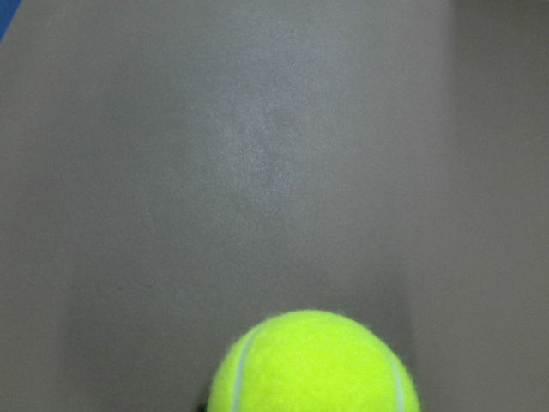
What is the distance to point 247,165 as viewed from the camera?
19.6cm

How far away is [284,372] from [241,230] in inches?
3.20

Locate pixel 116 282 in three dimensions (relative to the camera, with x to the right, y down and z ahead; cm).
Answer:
(-6.8, 3.3, 16.9)

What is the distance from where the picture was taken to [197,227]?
0.600 feet

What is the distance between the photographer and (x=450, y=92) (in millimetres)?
235

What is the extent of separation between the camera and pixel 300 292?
0.183 m

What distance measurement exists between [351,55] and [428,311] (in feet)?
0.479

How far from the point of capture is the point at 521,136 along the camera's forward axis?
235 mm

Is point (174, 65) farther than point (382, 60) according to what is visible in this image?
No

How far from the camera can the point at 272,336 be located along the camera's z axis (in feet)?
0.418

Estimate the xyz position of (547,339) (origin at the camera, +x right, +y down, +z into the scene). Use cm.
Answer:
(13.8, 6.8, 19.9)

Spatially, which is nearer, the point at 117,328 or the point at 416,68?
the point at 117,328

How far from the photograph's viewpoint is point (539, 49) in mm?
260

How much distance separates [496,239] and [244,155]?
14.1cm

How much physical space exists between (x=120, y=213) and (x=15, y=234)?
4.3 cm

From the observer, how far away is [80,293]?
0.165 m

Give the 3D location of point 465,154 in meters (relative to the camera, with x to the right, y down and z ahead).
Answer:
(0.108, -0.028, 0.223)

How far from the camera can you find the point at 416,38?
243 millimetres

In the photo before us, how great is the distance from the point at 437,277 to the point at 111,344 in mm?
154

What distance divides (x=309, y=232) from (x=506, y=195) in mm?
118

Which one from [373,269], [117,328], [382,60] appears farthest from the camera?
[382,60]

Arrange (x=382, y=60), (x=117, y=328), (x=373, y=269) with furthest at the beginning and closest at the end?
(x=382, y=60)
(x=373, y=269)
(x=117, y=328)

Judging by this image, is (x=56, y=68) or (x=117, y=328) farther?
(x=56, y=68)
